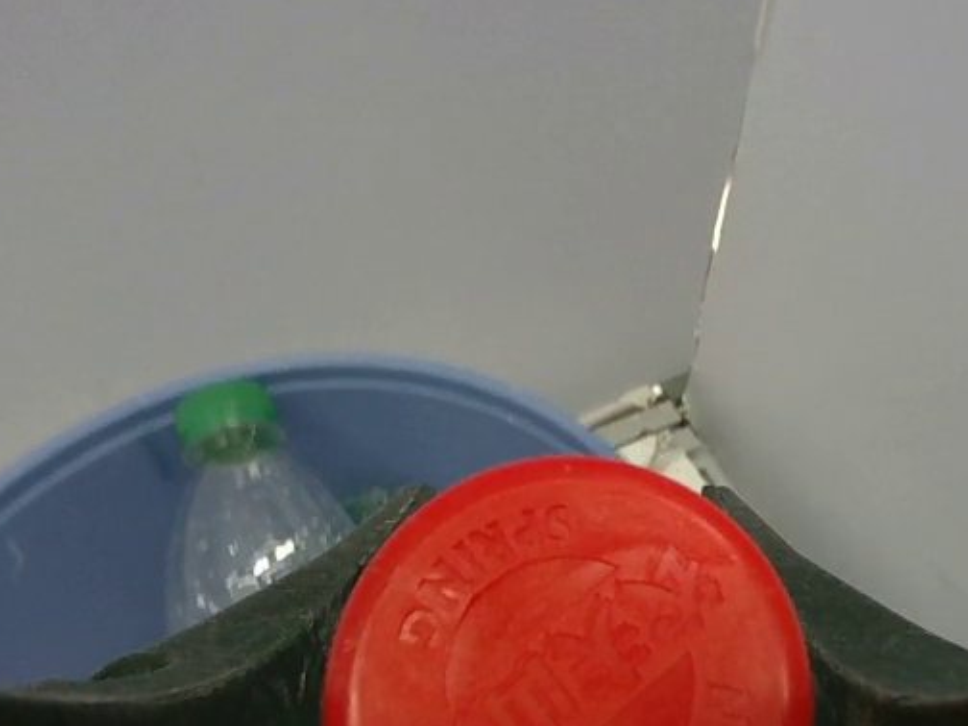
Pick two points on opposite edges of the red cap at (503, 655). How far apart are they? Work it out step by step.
Physical span ≈ 4.2 cm
Edge pixels: (329, 655), (805, 655)
Span in pixels = 805 - 329 = 476 px
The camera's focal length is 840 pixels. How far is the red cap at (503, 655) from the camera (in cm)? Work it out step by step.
Depth = focal length × physical span / span in pixels = 840 × 4.2 / 476 = 7.4 cm
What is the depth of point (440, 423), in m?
0.310
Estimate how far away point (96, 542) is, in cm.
28.7
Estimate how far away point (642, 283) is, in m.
0.577
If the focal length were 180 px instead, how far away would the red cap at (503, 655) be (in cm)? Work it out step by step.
Depth = focal length × physical span / span in pixels = 180 × 4.2 / 476 = 1.6 cm
